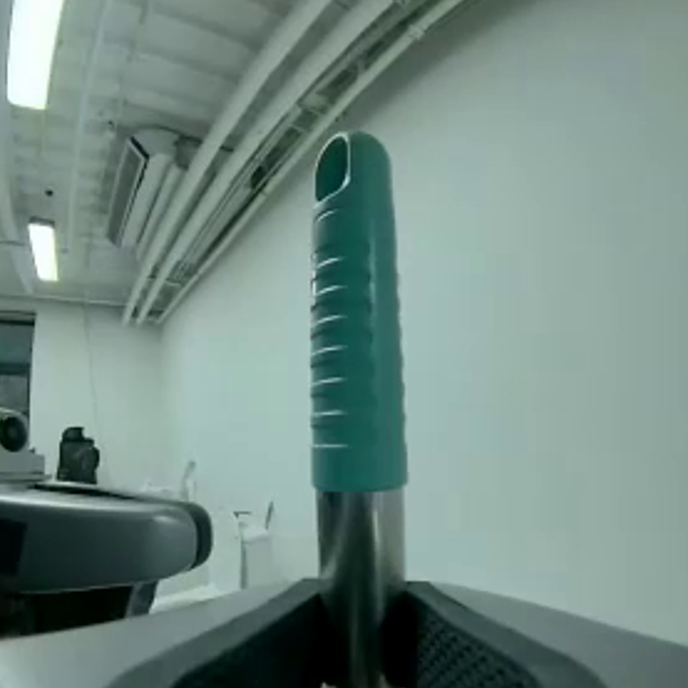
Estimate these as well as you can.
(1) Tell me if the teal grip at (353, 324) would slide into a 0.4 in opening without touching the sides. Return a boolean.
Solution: False
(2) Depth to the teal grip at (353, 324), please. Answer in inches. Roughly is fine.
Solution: 4 in
